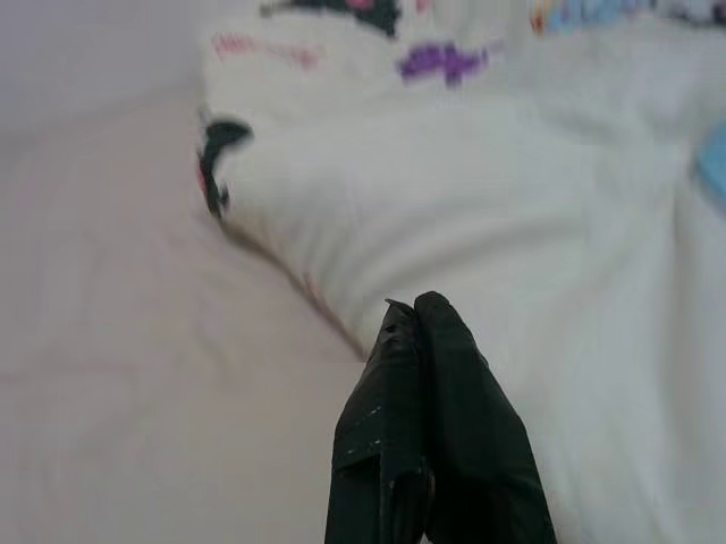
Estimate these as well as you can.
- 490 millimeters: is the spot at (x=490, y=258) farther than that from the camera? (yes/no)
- No
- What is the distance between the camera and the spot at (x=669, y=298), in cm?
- Approximately 21.4 centimeters
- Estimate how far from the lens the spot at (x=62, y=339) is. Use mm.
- Approximately 357 millimeters
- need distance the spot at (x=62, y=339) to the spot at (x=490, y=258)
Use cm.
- Approximately 32.5 centimeters
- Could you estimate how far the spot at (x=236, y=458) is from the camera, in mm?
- Approximately 256 millimeters
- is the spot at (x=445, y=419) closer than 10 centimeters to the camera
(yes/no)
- Yes
